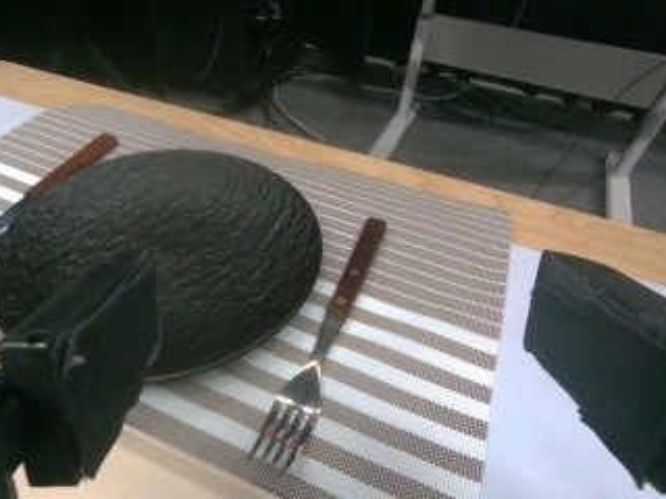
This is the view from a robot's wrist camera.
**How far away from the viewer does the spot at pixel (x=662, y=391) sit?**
67 mm

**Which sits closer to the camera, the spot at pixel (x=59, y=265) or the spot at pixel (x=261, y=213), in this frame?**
the spot at pixel (x=59, y=265)

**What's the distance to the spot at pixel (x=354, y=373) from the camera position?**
262 mm

